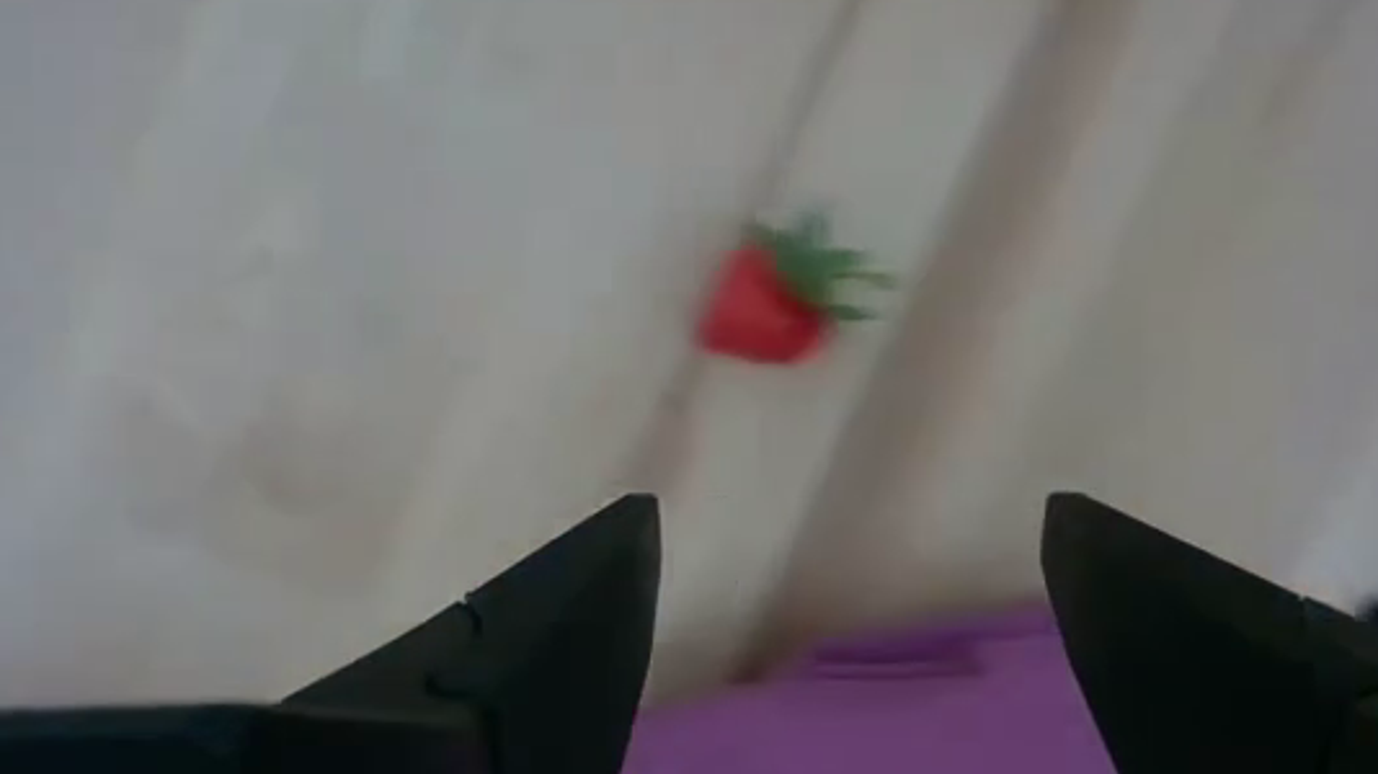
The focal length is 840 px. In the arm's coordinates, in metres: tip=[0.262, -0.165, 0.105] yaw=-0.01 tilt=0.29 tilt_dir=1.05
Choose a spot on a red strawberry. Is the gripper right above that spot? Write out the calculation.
Red strawberry: pixel (772, 305)
Where the gripper would land: (761, 422)
Offset right in the image ≈ 0.002 m
Offset up in the image ≈ 0.030 m
Image right, in the arm's axes = (cos(yaw), sin(yaw)) = (cos(-0.01), sin(-0.01)) = (1.000, -0.010)
Image up, in the arm's axes = (-sin(yaw), cos(yaw)) = (0.010, 1.000)
Move = offset right × image right + offset up × image up = 0.002 × (1.000, -0.010) + 0.030 × (0.010, 1.000) = (0.002, 0.030) m
New position = tip + move = (0.262, -0.165) + (0.002, 0.030) = (0.264, -0.135) m
Distance to move = √(0.002² + 0.030²) = 0.030 m
Lined up (within 0.02 m)? 0.030 ≥ 0.02, so no
